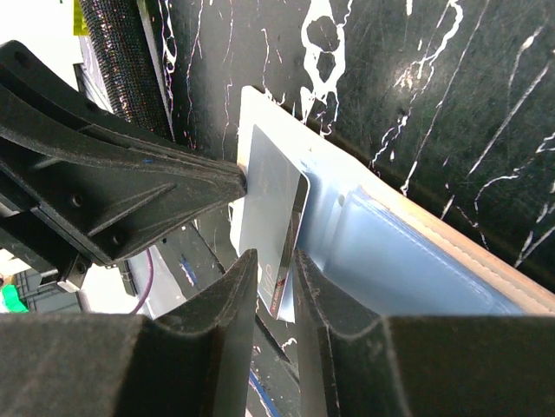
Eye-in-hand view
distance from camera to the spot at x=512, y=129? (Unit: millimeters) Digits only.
80
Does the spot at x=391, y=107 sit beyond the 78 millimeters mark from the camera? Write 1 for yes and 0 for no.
1
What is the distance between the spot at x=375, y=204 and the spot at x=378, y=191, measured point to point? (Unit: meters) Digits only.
0.005
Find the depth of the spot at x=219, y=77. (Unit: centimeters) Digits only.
19.1
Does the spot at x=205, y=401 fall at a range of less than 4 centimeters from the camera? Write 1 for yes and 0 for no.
0
